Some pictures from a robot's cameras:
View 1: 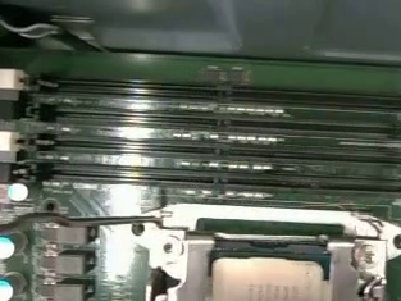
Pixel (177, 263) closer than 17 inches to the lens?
yep
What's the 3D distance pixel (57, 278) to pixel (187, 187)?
2.3 inches
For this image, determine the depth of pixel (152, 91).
7.3 inches
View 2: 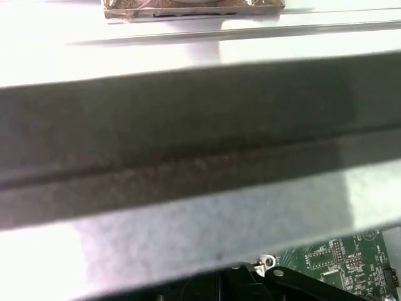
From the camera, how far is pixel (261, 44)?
8.8 inches
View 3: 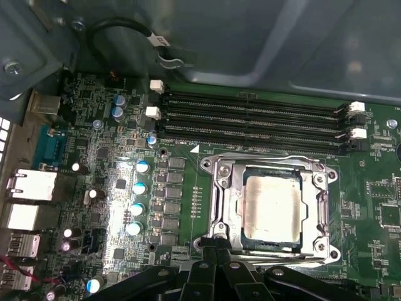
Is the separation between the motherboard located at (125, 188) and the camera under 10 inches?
yep
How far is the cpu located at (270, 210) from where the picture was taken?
6.7 inches
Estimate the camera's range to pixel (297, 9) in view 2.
9.3 inches
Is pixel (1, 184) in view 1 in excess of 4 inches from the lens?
yep
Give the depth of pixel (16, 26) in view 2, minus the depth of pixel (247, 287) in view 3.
4.0 inches
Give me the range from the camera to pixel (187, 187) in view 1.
7.3 inches
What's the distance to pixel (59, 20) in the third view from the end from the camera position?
6.6 inches
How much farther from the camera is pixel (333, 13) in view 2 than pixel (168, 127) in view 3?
2.3 inches
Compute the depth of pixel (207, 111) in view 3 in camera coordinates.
7.4 inches
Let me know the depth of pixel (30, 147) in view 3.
6.2 inches
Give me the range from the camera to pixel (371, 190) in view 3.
7.3 inches
